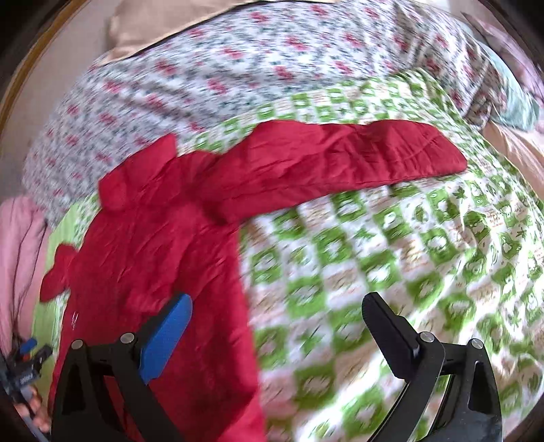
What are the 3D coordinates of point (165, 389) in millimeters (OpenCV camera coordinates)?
(-114, 163, 148)

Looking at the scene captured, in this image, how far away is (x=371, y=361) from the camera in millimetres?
132

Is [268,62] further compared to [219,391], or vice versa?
[268,62]

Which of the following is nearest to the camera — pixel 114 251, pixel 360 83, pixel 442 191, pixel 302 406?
pixel 302 406

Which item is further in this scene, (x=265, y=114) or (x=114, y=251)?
(x=265, y=114)

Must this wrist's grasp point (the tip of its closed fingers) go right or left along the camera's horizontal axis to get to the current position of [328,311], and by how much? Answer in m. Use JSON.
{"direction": "right", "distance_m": 0.049}

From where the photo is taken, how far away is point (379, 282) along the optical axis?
0.599 ft

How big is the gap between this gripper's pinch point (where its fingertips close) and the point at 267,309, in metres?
0.090

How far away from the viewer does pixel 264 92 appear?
395 mm

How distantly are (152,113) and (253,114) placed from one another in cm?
24.4

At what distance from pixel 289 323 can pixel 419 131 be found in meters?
0.340

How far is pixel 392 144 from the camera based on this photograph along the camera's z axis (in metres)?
0.246

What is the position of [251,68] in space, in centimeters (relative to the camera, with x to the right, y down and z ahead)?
(-5.3, -35.1, 34.2)

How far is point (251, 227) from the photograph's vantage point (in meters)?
0.280

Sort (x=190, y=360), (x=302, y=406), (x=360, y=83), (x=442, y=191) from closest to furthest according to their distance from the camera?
1. (x=302, y=406)
2. (x=190, y=360)
3. (x=442, y=191)
4. (x=360, y=83)

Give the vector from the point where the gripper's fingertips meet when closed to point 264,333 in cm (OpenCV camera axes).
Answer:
(-1.3, 6.5, 6.3)

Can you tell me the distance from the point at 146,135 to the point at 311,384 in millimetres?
575

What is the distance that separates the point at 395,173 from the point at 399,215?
0.059 metres

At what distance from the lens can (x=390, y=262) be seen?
7.51 inches

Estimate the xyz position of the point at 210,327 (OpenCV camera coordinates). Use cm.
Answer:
(-6.3, 9.1, 17.9)

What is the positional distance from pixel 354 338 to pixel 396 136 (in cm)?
27.8

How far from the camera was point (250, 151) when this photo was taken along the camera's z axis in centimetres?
26.6

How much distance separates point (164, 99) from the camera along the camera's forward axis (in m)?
0.349

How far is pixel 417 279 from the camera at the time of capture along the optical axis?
169 mm

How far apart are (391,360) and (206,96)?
510 mm

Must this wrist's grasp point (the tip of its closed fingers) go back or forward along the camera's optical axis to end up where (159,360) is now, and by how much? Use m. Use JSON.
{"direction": "back", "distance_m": 0.062}

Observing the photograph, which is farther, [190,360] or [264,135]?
[264,135]
